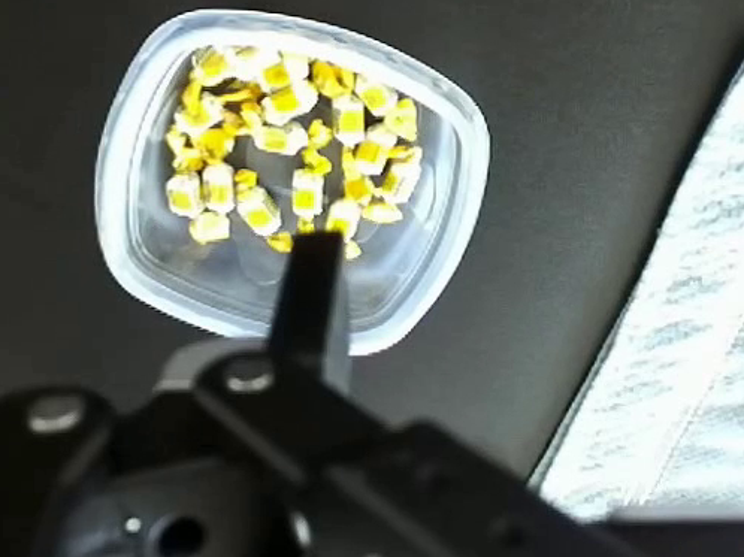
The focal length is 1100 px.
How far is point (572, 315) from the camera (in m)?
0.620
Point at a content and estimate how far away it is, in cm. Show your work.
Location: (290, 100)
Endpoints: (166, 139), (420, 164)
Size in pixels = √((420 - 166)² + (164 - 139)²) = 255 px
Real size ≈ 12.7 cm
Distance from the camera = focal length · real size / size in pixels = 1100 · 12.7 / 255 = 54.8 cm
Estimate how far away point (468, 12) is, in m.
0.524
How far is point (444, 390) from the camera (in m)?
0.649
